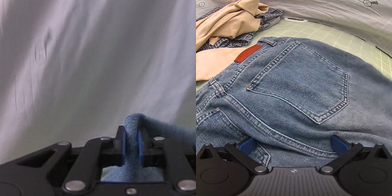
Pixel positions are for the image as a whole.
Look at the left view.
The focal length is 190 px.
real distance the spot at pixel (33, 106) to the spot at pixel (191, 122)	341 millimetres
direct distance the spot at pixel (94, 29)–the spot at pixel (189, 65)	186 millimetres
farther from lens, the spot at pixel (189, 65) or the spot at pixel (191, 122)	the spot at pixel (191, 122)
sensor-to-spot at pixel (94, 29) distance	324 millimetres
est. distance the spot at pixel (178, 82) to the spot at pixel (77, 38)	203 millimetres
foreground pick, the spot at pixel (77, 38) vs the spot at pixel (33, 106)	the spot at pixel (77, 38)
